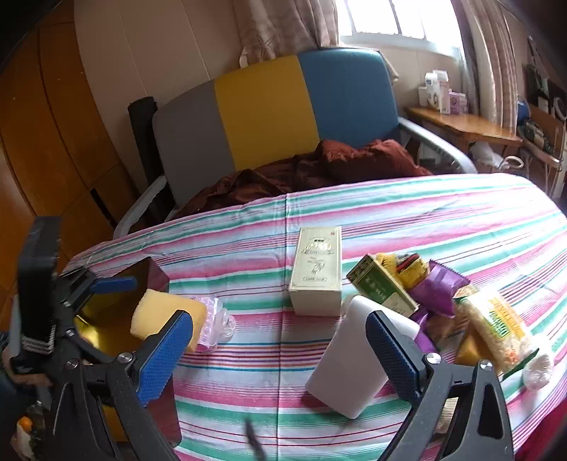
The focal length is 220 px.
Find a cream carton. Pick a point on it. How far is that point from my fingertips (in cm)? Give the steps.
Where the fingertips would meet: at (280, 307), depth ≈ 12.9 cm
Cream carton: at (315, 269), depth ≈ 22.1 cm
Ahead = object depth − fingertip depth = 22.1 − 12.9 = 9.2 cm
Right of the fingertips ≈ 3.6 cm
Down from the fingertips ≈ -1.4 cm
Distance = √(ahead² + right² + down²) = √(9.2² + 3.6² + (-1.4)²) = 10.0 cm
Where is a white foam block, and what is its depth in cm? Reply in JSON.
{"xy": [354, 372], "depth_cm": 14.0}
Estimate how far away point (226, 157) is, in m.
0.886
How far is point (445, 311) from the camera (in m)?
0.157
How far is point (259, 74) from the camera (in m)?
0.693
